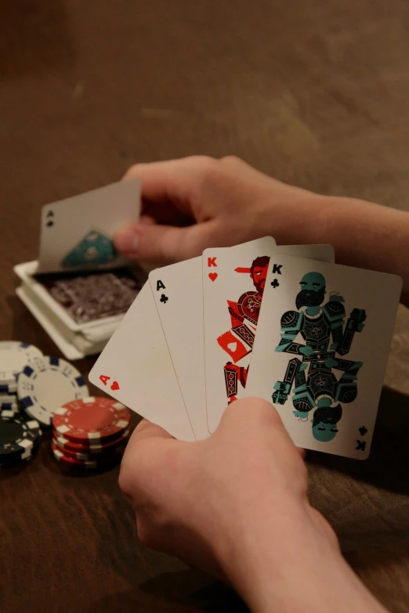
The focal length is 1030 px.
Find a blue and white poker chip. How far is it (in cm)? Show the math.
Location: (48, 387)
Opposite edges: (20, 402), (78, 372)
Size in pixels = √((78 − 20)² + (402 − 372)²) = 65 px
True size ≈ 3.4 cm
Distance = focal length × true size ÷ size in pixels = 1030 × 3.4 ÷ 65 = 53.9 cm
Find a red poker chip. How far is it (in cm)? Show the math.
Location: (92, 420)
Opposite edges: (52, 423), (130, 417)
Size in pixels = √((130 − 52)² + (423 − 417)²) = 78 px
True size ≈ 3.9 cm
Distance = focal length × true size ÷ size in pixels = 1030 × 3.9 ÷ 78 = 51.5 cm
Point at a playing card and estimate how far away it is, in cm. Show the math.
Location: (323, 351)
Opposite edges: (322, 262), (327, 452)
Size in pixels = √((327 − 322)² + (452 − 262)²) = 190 px
True size ≈ 9.1 cm
Distance = focal length × true size ÷ size in pixels = 1030 × 9.1 ÷ 190 = 49.3 cm
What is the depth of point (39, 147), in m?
0.770
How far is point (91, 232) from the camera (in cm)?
62.7
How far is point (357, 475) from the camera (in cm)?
50.5
